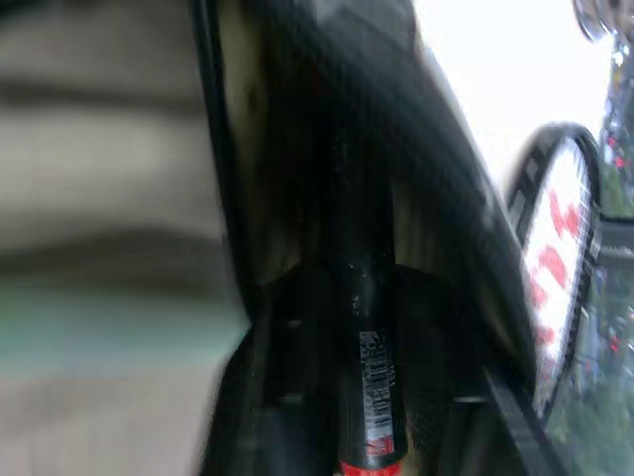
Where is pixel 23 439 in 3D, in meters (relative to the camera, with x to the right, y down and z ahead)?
(-0.069, 0.049, 0.093)

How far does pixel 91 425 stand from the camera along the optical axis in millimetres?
102

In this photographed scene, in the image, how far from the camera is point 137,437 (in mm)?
108

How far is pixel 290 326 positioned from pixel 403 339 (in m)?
0.023

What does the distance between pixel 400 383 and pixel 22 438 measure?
0.091 m

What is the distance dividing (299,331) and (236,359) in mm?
11

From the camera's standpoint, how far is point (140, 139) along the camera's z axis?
9.8 cm

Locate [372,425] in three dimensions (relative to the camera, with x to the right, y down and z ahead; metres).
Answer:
(0.013, 0.038, 0.079)

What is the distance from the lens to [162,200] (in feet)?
0.341

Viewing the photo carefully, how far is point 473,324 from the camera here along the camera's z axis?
67 millimetres

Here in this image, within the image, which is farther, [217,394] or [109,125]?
[109,125]

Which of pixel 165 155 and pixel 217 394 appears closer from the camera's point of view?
pixel 217 394

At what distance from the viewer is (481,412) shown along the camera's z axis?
5.6 cm

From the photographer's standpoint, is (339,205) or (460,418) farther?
(339,205)

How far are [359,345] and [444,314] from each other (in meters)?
0.020

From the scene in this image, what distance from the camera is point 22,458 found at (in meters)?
0.093

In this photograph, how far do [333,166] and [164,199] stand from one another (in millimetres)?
47

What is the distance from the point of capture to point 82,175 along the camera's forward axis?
0.093m

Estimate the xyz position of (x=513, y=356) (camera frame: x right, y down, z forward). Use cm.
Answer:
(3.2, 1.9, 6.2)

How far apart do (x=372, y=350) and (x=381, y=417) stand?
0.045ft

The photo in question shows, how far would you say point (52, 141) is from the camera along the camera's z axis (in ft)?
0.286
